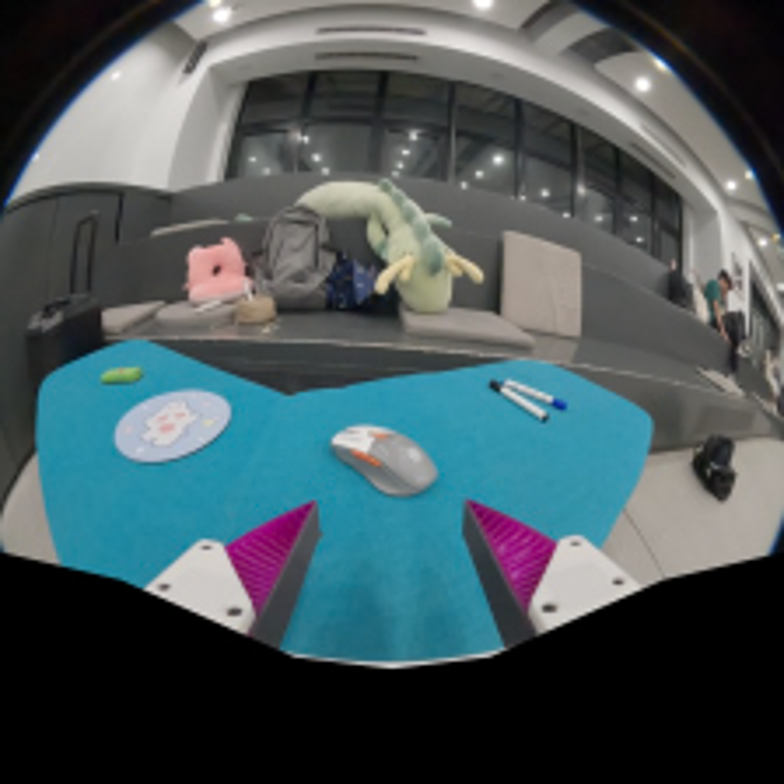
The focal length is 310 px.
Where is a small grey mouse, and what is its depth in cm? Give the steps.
Pixel: (390, 460)
Opposite edges: (368, 480), (402, 436)
Apparent size = √((402 - 368)² + (480 - 436)²) = 56 px
Real size ≈ 6.0 cm
Distance from the camera = focal length × real size / apparent size = 310 × 6.0 / 56 = 33.2 cm
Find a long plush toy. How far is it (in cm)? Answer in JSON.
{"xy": [421, 267], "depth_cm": 98.5}
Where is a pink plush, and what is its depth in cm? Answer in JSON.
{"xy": [215, 271], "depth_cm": 112.5}
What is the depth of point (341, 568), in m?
0.21
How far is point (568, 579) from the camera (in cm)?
7.3
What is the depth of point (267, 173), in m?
2.10
